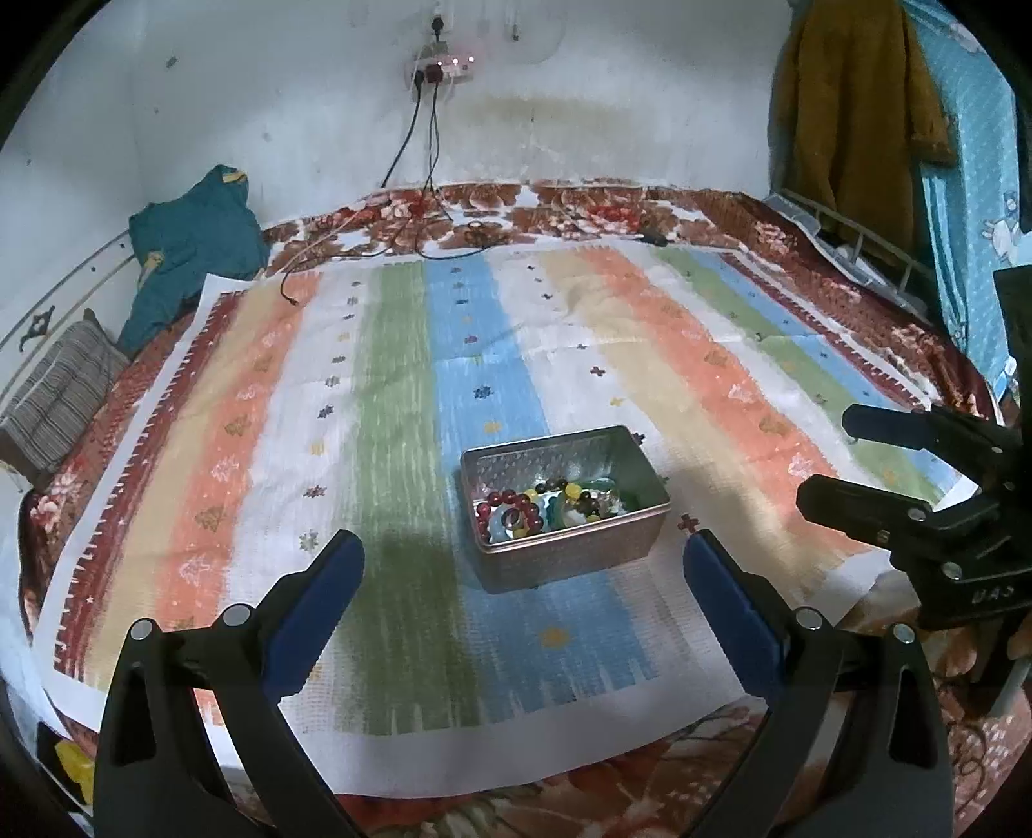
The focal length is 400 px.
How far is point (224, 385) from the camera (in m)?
0.465
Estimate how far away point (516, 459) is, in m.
0.326
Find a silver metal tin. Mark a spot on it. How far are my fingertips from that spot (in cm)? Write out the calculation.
Where the fingertips would meet: pixel (522, 529), depth ≈ 13.1 cm
Silver metal tin: pixel (568, 555), depth ≈ 26.9 cm
Ahead = object depth - fingertip depth = 26.9 - 13.1 = 13.8 cm
Right of the fingertips ≈ 3.2 cm
Down from the fingertips ≈ 5.7 cm
Straight-line distance = √(ahead² + right² + down²) = √(13.8² + 3.2² + 5.7²) = 15.3 cm
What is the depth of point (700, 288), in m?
0.703
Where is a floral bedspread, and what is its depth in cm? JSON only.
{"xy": [568, 200], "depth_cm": 95.3}
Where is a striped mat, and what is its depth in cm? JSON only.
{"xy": [400, 413], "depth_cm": 42.7}
